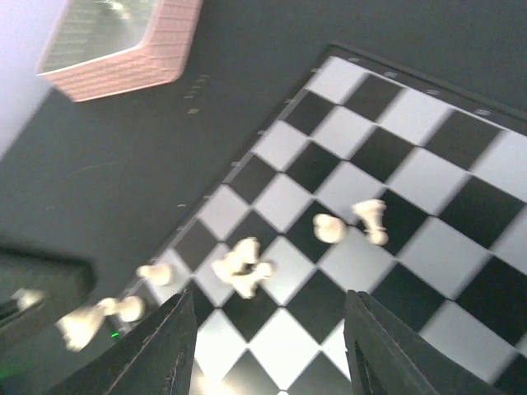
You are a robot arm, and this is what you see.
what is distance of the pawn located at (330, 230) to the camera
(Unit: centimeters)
18.8 cm.
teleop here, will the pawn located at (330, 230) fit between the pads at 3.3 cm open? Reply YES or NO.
YES.
